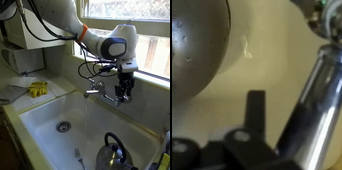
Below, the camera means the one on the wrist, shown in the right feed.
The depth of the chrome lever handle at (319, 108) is 5.8in.
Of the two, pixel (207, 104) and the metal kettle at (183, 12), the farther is pixel (207, 104).
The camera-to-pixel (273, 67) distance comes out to 21.1in.
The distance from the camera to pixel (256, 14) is 19.9in.
